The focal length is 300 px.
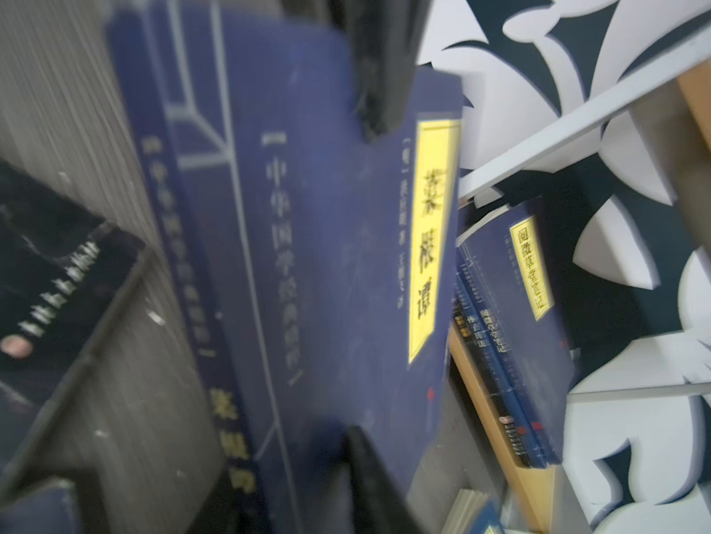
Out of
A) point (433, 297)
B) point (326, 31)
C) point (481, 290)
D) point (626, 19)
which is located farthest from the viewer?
point (626, 19)

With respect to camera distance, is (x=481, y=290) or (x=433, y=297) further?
(x=481, y=290)

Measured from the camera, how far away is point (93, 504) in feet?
0.310

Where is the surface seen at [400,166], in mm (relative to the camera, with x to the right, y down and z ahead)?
(15, -33, 108)

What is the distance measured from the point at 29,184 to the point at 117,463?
106mm

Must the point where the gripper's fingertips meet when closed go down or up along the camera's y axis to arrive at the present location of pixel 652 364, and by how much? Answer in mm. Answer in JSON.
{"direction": "down", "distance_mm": 68}

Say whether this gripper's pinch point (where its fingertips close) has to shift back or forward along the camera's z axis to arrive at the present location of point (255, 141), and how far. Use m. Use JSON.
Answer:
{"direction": "back", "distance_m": 0.044}

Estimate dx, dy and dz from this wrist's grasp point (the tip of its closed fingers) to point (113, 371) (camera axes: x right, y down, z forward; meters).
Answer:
(-0.085, -0.011, 0.018)

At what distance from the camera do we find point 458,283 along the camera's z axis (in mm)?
271

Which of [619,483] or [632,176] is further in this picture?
[619,483]

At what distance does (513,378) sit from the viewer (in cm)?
26.9

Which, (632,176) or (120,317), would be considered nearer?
(120,317)

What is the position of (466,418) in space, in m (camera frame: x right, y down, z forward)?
(0.109, 0.143, 0.322)

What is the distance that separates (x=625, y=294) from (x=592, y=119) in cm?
35.2

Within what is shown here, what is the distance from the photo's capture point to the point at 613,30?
400mm

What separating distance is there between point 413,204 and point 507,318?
196mm

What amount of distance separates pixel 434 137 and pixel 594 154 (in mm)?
409

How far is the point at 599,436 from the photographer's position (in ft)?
1.666

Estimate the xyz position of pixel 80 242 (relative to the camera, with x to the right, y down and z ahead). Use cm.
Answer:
(-10.4, -0.9, 9.8)

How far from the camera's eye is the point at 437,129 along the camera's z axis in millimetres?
133

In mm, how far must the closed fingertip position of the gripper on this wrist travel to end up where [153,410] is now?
76

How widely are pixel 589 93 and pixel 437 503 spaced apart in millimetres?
467

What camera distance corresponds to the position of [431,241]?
0.149 m

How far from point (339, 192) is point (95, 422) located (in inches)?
4.92

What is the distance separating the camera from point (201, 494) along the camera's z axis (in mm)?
122

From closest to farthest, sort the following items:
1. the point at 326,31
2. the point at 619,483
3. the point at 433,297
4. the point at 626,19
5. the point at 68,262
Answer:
the point at 326,31 → the point at 68,262 → the point at 433,297 → the point at 626,19 → the point at 619,483

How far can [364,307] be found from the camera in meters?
0.096
